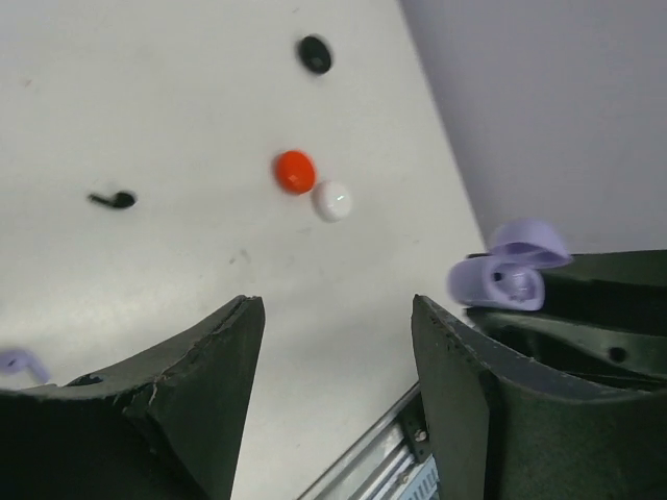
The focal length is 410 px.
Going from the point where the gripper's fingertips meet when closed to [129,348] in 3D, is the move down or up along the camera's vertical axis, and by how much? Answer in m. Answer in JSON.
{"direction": "down", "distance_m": 0.055}

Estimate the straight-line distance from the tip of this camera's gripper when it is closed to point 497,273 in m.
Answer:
0.078

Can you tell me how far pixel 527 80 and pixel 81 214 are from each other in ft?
2.197

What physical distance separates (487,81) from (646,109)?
0.238m

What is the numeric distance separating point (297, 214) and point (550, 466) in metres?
0.415

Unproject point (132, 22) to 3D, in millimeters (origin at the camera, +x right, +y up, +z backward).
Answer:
(-185, 213, -371)

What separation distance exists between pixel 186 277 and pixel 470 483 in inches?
12.51

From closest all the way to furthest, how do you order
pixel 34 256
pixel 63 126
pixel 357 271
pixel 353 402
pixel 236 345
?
pixel 236 345, pixel 34 256, pixel 63 126, pixel 353 402, pixel 357 271

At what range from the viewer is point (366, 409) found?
468 millimetres

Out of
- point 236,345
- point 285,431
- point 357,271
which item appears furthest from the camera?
point 357,271

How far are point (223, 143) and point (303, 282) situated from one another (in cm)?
16.7

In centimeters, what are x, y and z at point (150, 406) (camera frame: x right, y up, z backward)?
(-2.9, -2.4, -6.5)

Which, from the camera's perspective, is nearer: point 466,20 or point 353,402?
point 353,402

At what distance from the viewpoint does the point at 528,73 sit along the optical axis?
658 mm

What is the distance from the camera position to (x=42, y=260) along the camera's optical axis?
0.287 meters

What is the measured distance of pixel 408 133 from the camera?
25.60 inches

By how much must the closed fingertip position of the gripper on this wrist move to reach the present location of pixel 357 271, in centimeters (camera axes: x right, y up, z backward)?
(3.0, -0.3, -35.5)

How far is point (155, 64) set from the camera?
1.239ft

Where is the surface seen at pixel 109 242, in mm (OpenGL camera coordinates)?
(-176, 9, -320)

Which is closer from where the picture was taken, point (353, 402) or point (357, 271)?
point (353, 402)

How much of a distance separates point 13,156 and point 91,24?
14.1cm

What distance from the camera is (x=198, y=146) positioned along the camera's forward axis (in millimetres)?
391

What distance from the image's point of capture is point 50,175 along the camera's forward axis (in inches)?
11.87

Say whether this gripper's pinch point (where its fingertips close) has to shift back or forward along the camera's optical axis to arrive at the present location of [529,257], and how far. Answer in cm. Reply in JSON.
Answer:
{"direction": "forward", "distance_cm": 2.6}

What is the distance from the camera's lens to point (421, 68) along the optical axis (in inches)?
28.72

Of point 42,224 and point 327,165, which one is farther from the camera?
point 327,165

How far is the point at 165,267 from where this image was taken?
1.134 feet
